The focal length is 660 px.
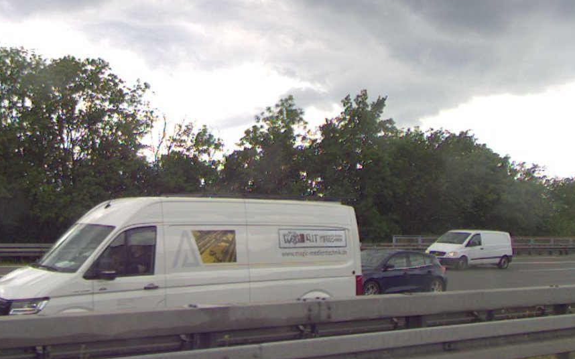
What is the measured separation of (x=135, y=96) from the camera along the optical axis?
63387 millimetres

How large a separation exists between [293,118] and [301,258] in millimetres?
48675

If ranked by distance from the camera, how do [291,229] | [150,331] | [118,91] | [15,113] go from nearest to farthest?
[150,331], [291,229], [15,113], [118,91]

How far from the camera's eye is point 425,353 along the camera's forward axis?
5.00 m

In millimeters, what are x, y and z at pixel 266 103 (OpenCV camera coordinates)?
(-1973, -6370, 58601)

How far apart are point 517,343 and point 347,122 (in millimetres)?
47288

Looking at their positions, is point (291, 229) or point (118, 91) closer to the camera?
point (291, 229)

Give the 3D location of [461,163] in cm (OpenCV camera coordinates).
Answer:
(1376, -113, 5728)

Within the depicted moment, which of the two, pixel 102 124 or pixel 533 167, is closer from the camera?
pixel 102 124

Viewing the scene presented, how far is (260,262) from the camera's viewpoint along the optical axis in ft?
36.3

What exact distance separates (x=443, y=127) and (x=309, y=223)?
56731mm

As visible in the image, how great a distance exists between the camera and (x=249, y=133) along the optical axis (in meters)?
58.9

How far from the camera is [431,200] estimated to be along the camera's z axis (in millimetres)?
59441

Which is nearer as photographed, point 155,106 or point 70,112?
point 70,112

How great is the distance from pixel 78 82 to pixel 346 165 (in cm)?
2284

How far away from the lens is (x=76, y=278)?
29.4ft

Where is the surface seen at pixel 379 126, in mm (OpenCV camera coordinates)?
(6826, -3805, 52955)

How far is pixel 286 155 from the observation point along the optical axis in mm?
58267

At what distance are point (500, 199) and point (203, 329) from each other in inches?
2146

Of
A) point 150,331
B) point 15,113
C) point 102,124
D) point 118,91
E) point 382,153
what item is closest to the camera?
point 150,331

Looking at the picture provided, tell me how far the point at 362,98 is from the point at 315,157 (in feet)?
18.4

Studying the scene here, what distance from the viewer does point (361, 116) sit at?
52565 mm

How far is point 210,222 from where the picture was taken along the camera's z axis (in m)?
10.5
